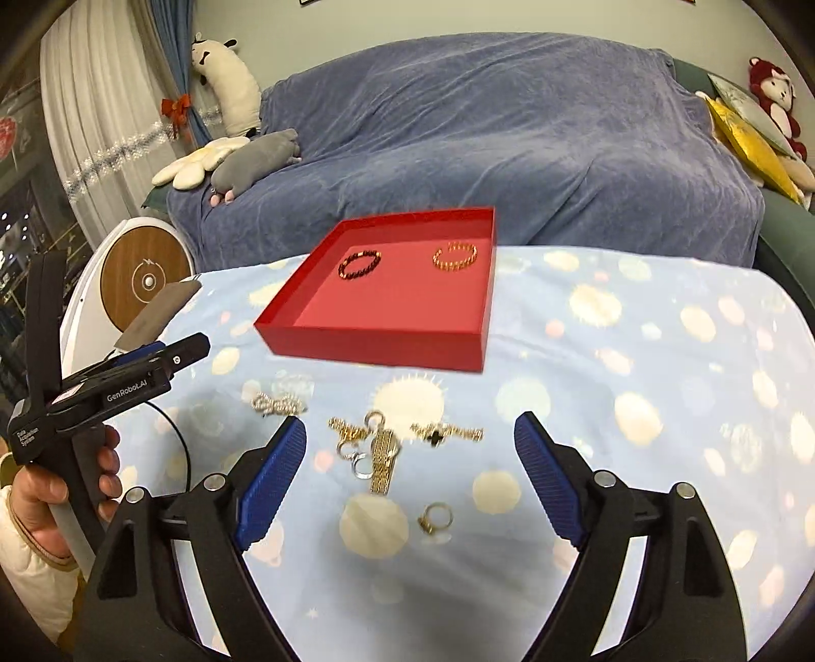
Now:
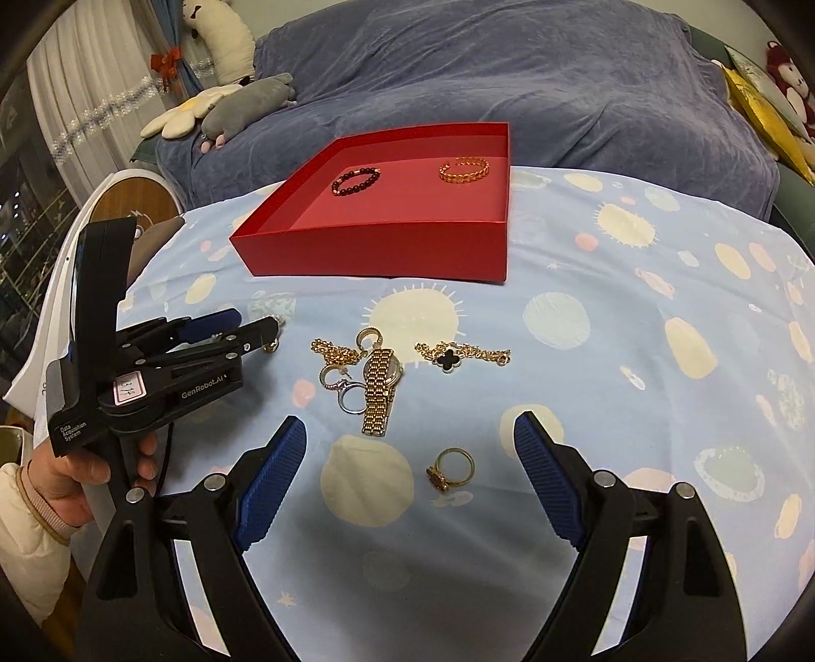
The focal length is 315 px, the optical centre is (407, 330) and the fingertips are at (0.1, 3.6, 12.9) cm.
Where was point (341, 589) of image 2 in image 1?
[354, 603]
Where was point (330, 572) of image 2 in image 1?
[347, 591]
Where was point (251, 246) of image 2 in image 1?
[272, 332]
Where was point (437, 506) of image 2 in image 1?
[425, 544]
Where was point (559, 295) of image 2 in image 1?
[526, 381]
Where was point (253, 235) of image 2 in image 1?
[275, 325]
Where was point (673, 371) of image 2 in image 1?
[618, 441]
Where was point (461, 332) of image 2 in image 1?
[446, 415]
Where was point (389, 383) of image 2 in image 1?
[390, 455]
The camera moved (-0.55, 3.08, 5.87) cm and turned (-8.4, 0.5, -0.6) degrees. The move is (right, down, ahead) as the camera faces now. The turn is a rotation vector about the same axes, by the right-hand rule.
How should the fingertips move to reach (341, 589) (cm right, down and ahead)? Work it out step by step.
Same point in image 1: (354, 603)
Lens distortion: too large to triangulate
Depth by eye ≈ 11.2 cm
Right of the camera ≈ -3.3 cm
Down from the camera ≈ 12.7 cm
Offset = (right, down, depth) - fingertips = (-3.3, 12.7, 11.2) - (0.1, 3.6, 12.9) = (-3.4, 9.1, -1.7) cm
Between the fingers? no
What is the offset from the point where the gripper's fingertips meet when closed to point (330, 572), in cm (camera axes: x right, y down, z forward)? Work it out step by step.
Same point in image 1: (347, 591)
Lens distortion: too large to triangulate
Depth by eye ≈ 11.8 cm
Right of the camera ≈ -3.8 cm
Down from the camera ≈ 11.9 cm
Offset = (right, down, depth) - fingertips = (-3.8, 11.9, 11.8) - (0.1, 3.6, 12.9) = (-3.9, 8.3, -1.1) cm
Between the fingers? no
